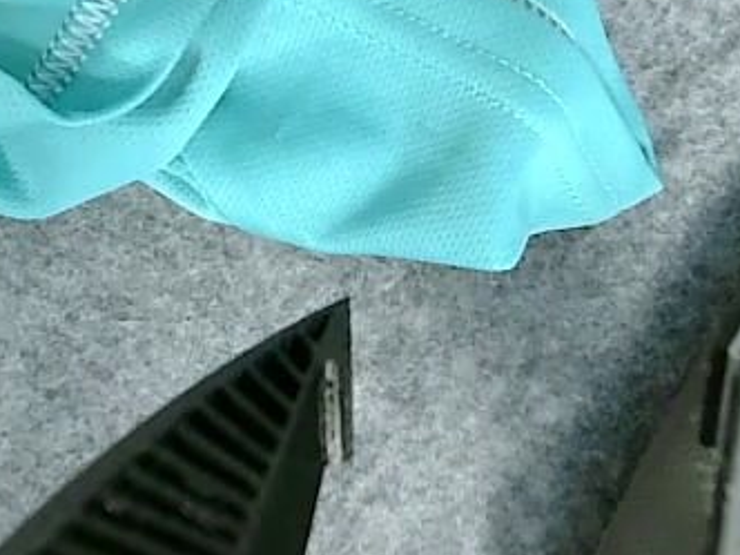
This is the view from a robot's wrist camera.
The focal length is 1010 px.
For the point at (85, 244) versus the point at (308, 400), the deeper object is the point at (85, 244).
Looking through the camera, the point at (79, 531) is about 91 millimetres away.
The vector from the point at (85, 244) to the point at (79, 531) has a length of 112 millimetres.
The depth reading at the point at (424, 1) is 162 millimetres.
